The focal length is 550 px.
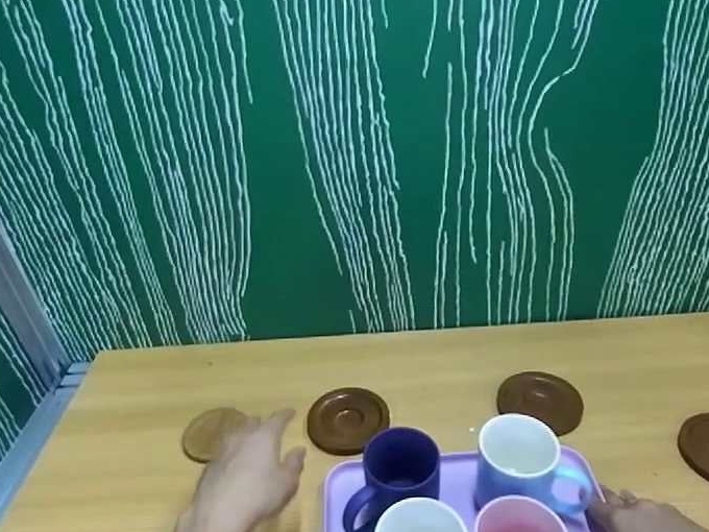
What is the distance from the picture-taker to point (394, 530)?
46.2 centimetres

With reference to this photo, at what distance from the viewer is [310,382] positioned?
80.7cm

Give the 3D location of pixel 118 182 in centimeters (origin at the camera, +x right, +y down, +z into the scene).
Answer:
(-31.3, -10.9, 74.2)

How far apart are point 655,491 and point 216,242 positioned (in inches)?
25.01

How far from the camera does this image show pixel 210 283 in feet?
2.721

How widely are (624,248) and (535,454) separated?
1.333 feet

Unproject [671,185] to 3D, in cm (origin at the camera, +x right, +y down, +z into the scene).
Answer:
(43.1, -10.8, 75.3)

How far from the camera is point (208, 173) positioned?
733mm

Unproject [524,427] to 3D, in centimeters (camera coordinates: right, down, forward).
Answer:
(17.5, 16.7, 55.6)

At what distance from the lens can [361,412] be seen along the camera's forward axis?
714 mm

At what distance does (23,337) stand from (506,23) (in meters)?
0.796

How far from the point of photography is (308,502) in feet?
2.019

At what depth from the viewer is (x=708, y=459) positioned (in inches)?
24.20

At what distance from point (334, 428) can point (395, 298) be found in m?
0.235

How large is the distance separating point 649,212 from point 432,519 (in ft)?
1.796

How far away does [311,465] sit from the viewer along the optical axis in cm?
65.4

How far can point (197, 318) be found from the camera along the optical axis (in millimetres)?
866
